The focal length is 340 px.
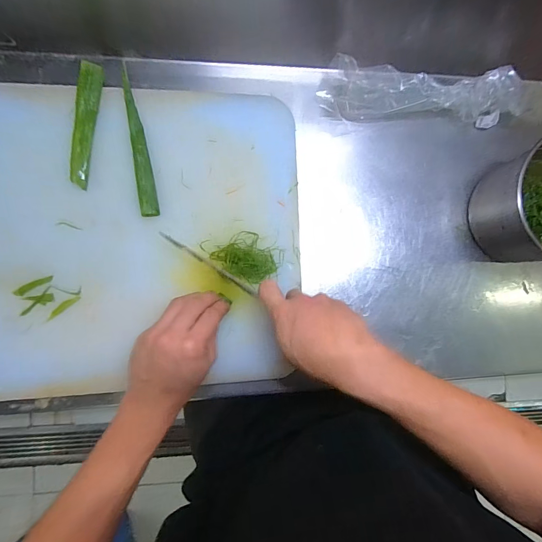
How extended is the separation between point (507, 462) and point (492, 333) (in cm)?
27.6

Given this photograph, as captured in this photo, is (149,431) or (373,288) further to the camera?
(373,288)

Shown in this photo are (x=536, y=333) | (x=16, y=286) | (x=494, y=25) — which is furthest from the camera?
(x=536, y=333)

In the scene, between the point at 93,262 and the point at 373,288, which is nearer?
the point at 93,262

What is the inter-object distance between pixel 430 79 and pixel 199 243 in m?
0.361

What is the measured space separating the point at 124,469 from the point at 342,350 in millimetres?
217

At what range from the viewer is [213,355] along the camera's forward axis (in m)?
0.367

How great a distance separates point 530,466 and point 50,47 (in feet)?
2.123

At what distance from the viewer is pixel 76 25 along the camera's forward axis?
1.475 feet

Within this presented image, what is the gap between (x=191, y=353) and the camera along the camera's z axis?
325 millimetres

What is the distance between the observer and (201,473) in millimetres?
461

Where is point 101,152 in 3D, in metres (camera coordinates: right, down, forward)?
(-0.187, -0.129, 0.405)

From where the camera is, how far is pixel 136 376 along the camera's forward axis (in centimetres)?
33.6

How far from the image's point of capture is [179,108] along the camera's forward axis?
422mm

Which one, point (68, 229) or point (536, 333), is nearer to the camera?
point (68, 229)

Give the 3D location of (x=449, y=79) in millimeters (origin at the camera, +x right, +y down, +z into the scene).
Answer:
(230, -245, 444)

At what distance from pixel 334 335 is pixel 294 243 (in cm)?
15.6

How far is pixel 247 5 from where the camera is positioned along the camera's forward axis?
0.466 meters

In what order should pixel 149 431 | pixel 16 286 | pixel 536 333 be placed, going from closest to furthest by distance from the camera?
pixel 149 431, pixel 16 286, pixel 536 333

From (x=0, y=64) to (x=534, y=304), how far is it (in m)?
0.759

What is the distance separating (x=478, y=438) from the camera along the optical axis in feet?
0.862

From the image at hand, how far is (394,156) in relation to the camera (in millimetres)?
471

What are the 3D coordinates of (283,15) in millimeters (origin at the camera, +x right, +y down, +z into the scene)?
(18, -328, 467)
